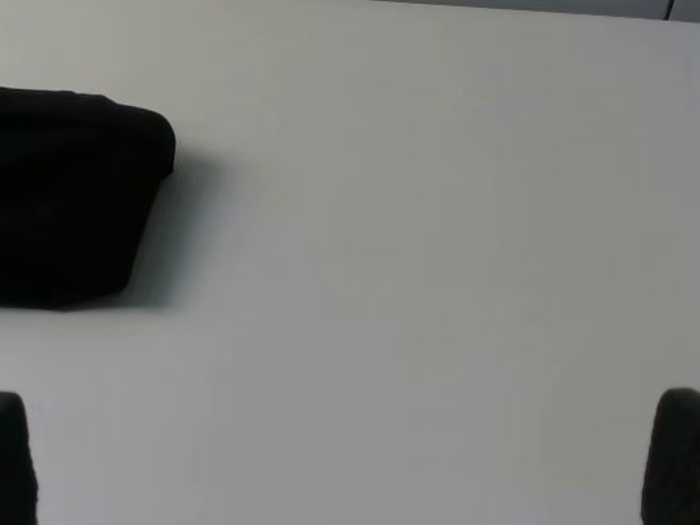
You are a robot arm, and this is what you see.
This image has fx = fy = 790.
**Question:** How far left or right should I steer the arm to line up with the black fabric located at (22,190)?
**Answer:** left by 17.3 cm

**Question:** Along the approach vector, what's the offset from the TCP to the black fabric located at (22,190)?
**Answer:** 34.5 cm

